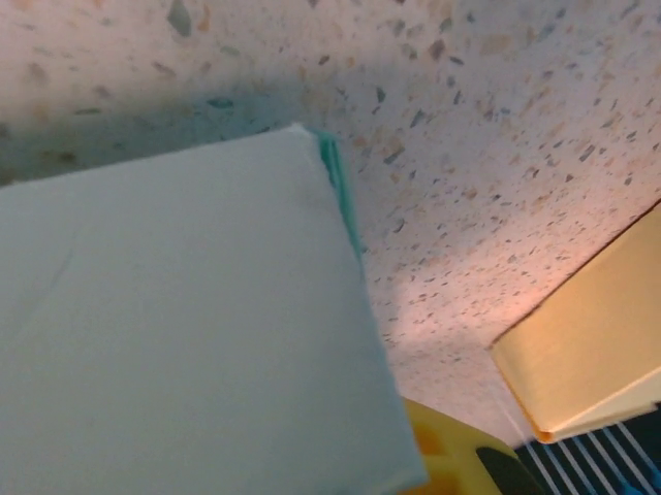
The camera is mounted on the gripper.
From the camera's viewpoint, the closer of the spot at pixel column 501, row 173 and the spot at pixel column 442, row 436 is the spot at pixel column 442, row 436.
Between the spot at pixel column 634, row 102 and the spot at pixel column 554, row 273, the one more in the foreground is the spot at pixel column 634, row 102.
The depth of the spot at pixel column 368, row 76 is 6.7 cm.
Judging by eye, the spot at pixel column 405, row 158 is 8.3 cm from the camera.
The distance from the camera to the spot at pixel column 458, row 72 is 7.2 cm.
